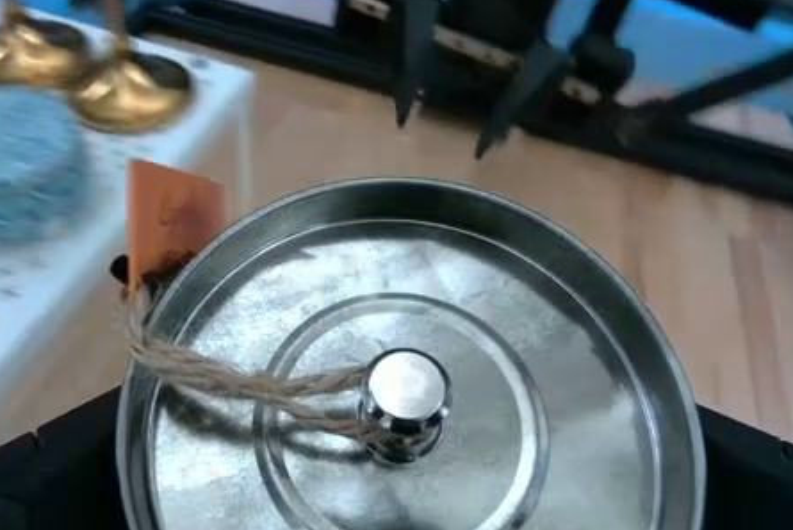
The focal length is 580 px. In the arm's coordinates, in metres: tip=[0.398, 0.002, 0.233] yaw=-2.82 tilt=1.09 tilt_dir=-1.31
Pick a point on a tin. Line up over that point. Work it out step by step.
Tin: pixel (405, 400)
Going straight down, the gripper lands at: (383, 390)
Offset right in the image: about -0.003 m
Offset up in the image: about -0.019 m
Image right, in the arm's axes = (cos(yaw), sin(yaw)) = (cos(-2.82), sin(-2.82)) = (-0.949, -0.316)
Image up, in the arm's axes = (-sin(yaw), cos(yaw)) = (0.316, -0.949)
Move = offset right * image right + offset up * image up = -0.003 * (-0.949, -0.316) + (-0.019) * (0.316, -0.949) = (-0.003, 0.019) m
New position = tip + move = (0.398, 0.002) + (-0.003, 0.019) = (0.395, 0.021) m
Distance to move = sqrt((-0.003)^2 + 0.019^2) = 0.019 m
Lined up before moving (within 0.02 m)? 0.019 < 0.02, so yes
